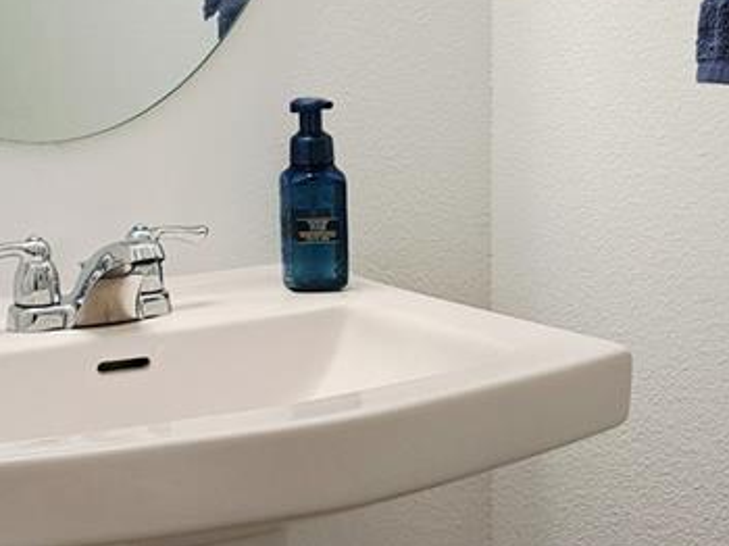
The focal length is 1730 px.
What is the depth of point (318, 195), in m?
1.585
